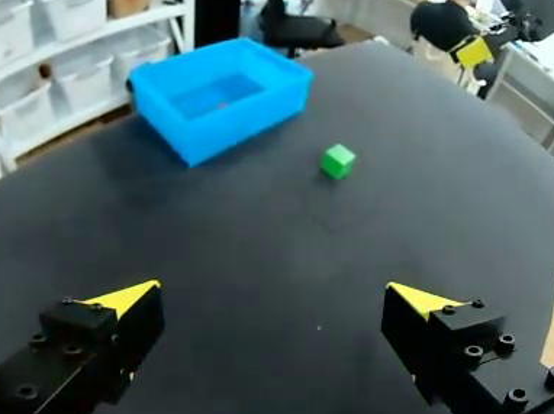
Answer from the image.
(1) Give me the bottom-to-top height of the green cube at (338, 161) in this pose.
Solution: about 2.7 centimeters
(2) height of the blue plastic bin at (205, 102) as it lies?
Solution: about 7.0 centimeters
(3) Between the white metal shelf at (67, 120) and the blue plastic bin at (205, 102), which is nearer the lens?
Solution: the blue plastic bin
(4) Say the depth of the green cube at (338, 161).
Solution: about 38.5 centimeters
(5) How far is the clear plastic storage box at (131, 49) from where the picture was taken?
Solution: about 142.6 centimeters
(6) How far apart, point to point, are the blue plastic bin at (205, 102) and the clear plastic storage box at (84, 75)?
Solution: about 111.7 centimeters
